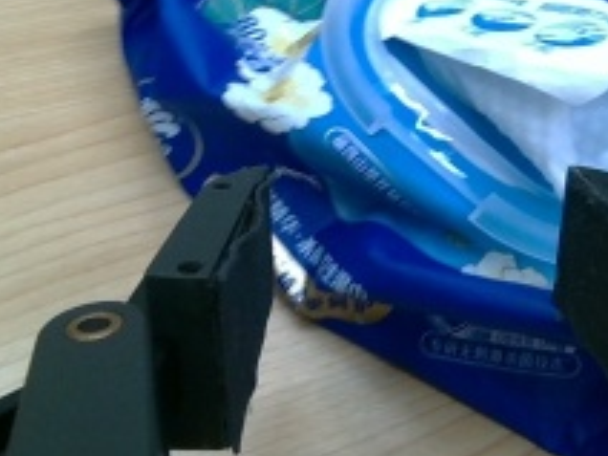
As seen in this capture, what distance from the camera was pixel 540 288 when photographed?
11.3 centimetres

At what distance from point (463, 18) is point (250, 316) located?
0.302 ft

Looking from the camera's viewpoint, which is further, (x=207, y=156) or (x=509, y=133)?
(x=207, y=156)

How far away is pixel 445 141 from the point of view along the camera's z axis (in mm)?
136

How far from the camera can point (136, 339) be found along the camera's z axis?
0.07 meters

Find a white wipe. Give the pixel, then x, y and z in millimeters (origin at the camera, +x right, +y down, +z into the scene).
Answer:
[552,98], at (50, -26, 120)

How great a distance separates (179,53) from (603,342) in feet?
0.40

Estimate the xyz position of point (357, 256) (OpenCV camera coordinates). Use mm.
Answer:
(12, 6, 137)

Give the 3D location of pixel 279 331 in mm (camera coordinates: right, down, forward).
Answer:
(-5, 24, 146)

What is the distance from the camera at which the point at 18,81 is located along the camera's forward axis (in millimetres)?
189

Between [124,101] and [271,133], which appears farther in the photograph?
[124,101]

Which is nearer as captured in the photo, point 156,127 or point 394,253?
point 394,253

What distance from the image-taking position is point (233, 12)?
0.17m

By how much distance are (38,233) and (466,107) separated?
0.11 metres

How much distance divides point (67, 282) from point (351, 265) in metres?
0.07

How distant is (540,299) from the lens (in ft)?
0.35

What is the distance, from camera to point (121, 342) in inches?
2.71

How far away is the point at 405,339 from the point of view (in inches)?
5.33
